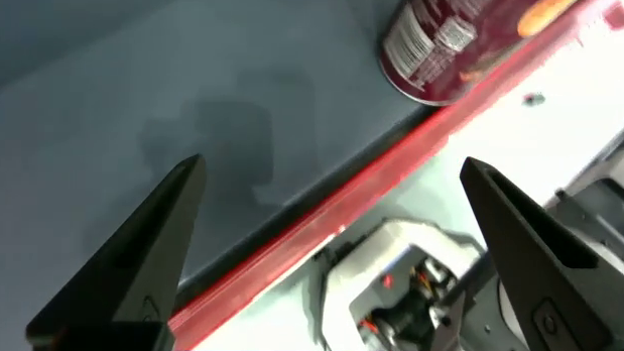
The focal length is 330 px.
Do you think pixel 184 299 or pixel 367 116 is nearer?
pixel 184 299

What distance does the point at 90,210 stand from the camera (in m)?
0.160

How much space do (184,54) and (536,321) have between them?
0.648ft

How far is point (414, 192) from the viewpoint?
1230mm

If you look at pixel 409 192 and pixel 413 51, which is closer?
pixel 413 51

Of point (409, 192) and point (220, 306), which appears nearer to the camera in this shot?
point (220, 306)

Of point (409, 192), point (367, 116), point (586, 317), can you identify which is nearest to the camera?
point (586, 317)

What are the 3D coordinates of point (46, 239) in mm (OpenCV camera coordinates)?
(-125, 30, 154)

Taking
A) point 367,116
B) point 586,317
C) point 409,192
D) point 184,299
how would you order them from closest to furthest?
point 586,317, point 184,299, point 367,116, point 409,192

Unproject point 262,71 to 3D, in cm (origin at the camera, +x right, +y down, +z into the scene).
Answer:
(-2.8, -6.0, 19.2)

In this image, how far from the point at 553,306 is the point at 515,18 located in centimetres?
11.3

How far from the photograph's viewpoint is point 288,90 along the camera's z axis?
0.626ft

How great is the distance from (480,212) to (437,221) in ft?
3.842

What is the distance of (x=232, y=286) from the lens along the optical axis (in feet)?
0.538

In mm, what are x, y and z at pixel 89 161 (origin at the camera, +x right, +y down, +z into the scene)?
(-112, -7, 166)

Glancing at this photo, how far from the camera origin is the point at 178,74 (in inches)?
7.27

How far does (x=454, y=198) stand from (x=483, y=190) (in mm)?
1230

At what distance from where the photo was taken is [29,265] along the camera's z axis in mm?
151

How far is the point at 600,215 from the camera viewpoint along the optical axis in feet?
1.196

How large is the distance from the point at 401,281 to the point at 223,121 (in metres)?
0.983

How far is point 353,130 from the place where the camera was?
189 mm

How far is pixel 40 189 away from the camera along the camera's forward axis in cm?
16.0

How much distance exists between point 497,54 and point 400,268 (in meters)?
0.962
